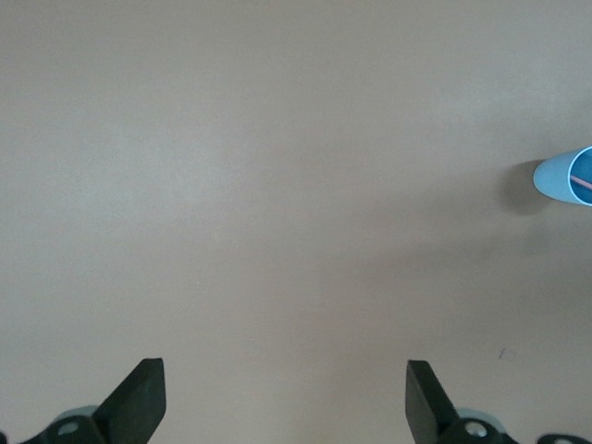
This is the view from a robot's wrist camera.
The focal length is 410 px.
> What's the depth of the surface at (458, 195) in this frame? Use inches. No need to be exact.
Approx. 24 inches.
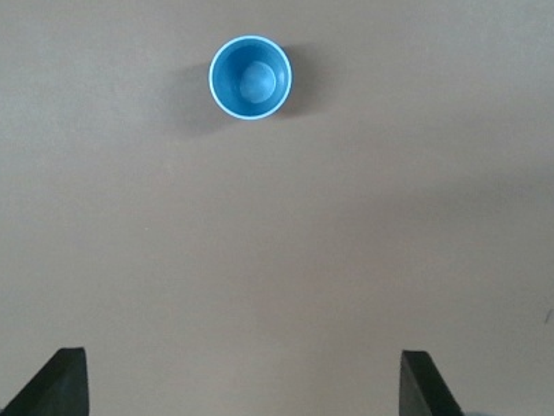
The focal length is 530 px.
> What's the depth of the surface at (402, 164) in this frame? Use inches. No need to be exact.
Approx. 24 inches.
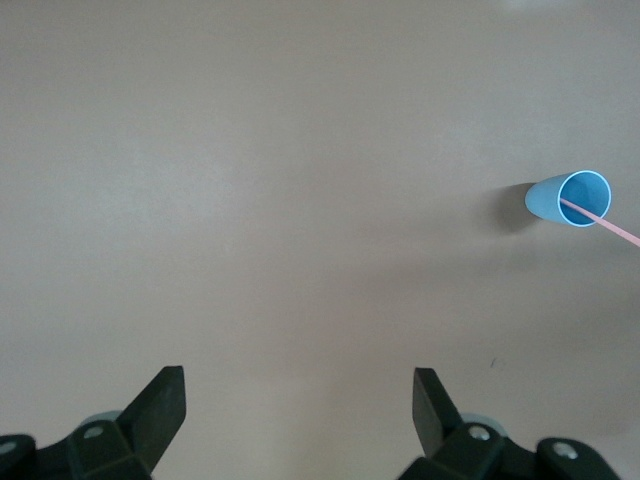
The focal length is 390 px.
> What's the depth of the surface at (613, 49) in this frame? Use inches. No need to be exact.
Approx. 24 inches.
